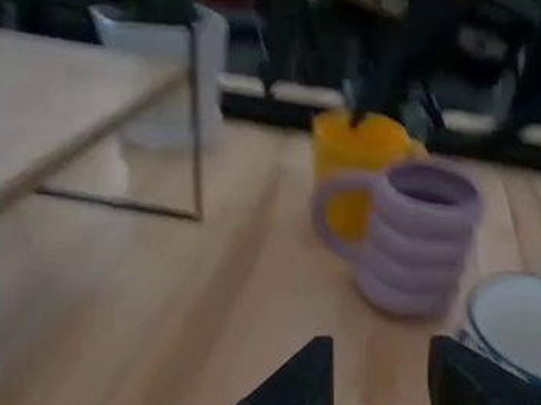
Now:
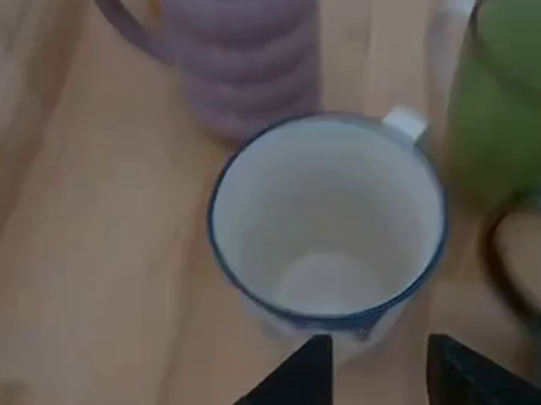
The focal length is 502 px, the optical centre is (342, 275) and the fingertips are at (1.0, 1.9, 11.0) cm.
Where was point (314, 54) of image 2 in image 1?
[461, 265]
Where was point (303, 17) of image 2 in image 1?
[465, 233]
